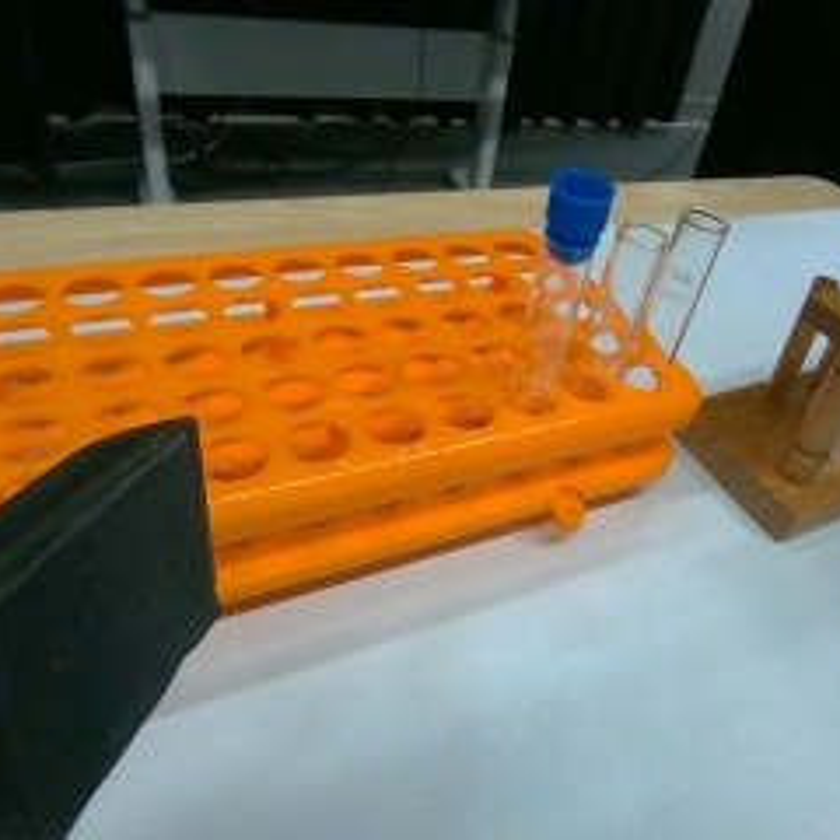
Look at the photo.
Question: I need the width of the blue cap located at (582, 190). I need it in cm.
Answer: 1.5 centimetres

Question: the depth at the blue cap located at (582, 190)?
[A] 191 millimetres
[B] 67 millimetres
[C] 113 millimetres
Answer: A

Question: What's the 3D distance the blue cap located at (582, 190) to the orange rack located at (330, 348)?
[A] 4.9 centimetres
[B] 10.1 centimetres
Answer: B

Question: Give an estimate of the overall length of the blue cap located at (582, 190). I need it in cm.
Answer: 2.3 centimetres

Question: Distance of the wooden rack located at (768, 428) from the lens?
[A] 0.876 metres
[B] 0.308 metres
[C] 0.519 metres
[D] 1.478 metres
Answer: B

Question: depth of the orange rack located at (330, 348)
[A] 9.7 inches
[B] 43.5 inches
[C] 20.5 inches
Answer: A

